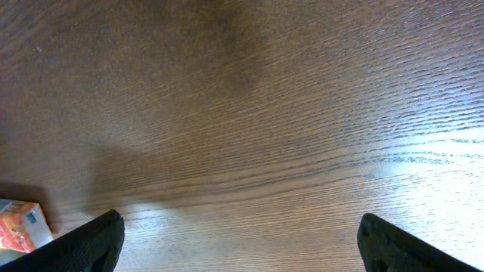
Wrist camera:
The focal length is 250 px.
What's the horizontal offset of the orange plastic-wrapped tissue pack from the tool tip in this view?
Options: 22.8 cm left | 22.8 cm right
22.8 cm left
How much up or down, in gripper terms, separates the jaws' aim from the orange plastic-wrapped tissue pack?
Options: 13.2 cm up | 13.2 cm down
13.2 cm down
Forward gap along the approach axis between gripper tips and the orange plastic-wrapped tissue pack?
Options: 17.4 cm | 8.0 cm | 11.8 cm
11.8 cm
